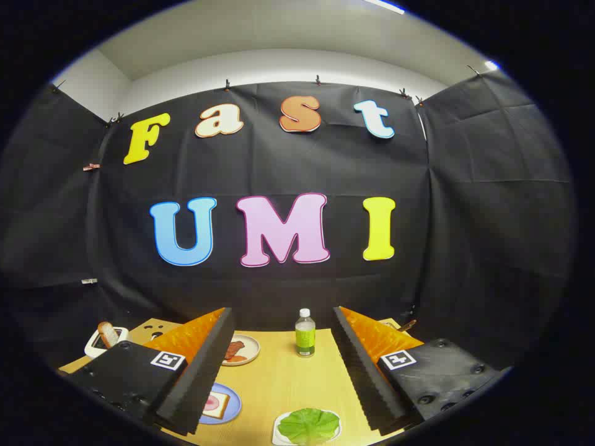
### Is the light cardboard box located at (x=153, y=329) nearer to the camera than the green-labelled bottle located at (x=304, y=334), or the other way round?
A: the green-labelled bottle
B: the light cardboard box
A

### Is the surface at (x=308, y=197) nearer to the camera than the beige plate located at (x=247, y=351), or the other way round?
A: the beige plate located at (x=247, y=351)
B: the surface at (x=308, y=197)
A

### Is the surface at (x=323, y=92) nearer to the camera than the surface at (x=282, y=352), or the other way round?
A: the surface at (x=323, y=92)
B: the surface at (x=282, y=352)
B

### Under 0.45 meters from the camera, the surface at (x=132, y=147)?
A: Yes
B: No
B

### Estimate the true distance between the light cardboard box located at (x=153, y=329) and the surface at (x=349, y=294).
A: 0.923 meters
B: 0.539 meters
A

